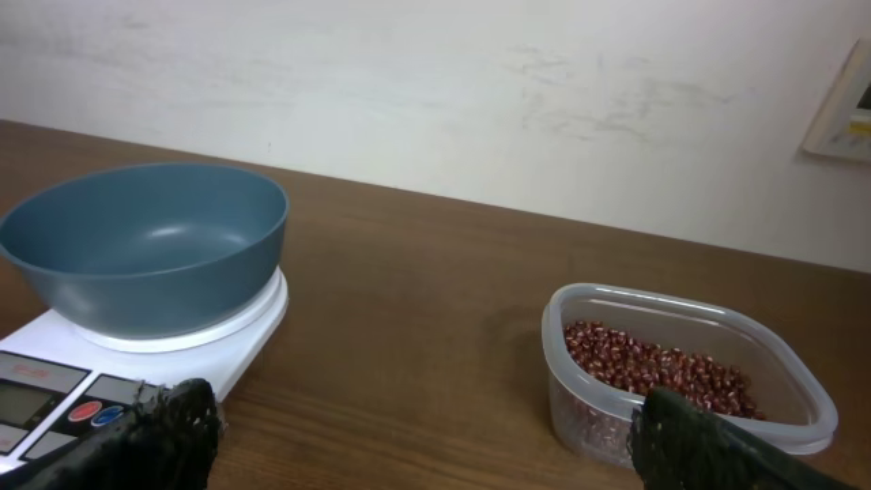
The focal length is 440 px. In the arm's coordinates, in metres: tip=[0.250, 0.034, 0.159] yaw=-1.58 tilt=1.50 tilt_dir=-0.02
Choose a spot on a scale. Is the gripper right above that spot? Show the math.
Scale: pixel (74, 372)
Where the gripper would land: below the picture
Error right in the picture ≈ -0.209 m
Error up in the picture ≈ 0.133 m
Picture right, in the arm's axes = (cos(yaw), sin(yaw)) = (cos(-1.58), sin(-1.58)) = (-0.009, -1.000)
Picture up, in the arm's axes = (-sin(yaw), cos(yaw)) = (1.000, -0.009)
Move = error right * picture right + error up * picture up = -0.209 * (-0.009, -1.000) + 0.133 * (1.000, -0.009) = (0.135, 0.208) m
Goal = tip + move = (0.250, 0.034) + (0.135, 0.208) = (0.385, 0.242) m
Length of the move = sqrt(0.135^2 + 0.208^2) = 0.248 m
Lined up (within 0.02 m)? 0.248 >= 0.02, so no
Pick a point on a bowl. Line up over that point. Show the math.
Bowl: pixel (140, 245)
Where the gripper would land: below the picture
Error right in the picture ≈ -0.227 m
Error up in the picture ≈ 0.244 m
Picture right, in the arm's axes = (cos(yaw), sin(yaw)) = (cos(-1.58), sin(-1.58)) = (-0.009, -1.000)
Picture up, in the arm's axes = (-sin(yaw), cos(yaw)) = (1.000, -0.009)
Move = error right * picture right + error up * picture up = -0.227 * (-0.009, -1.000) + 0.244 * (1.000, -0.009) = (0.246, 0.225) m
Goal = tip + move = (0.250, 0.034) + (0.246, 0.225) = (0.496, 0.259) m
Length of the move = sqrt(0.246^2 + 0.225^2) = 0.333 m
Lined up already (within 0.02 m)? 0.333 >= 0.02, so no
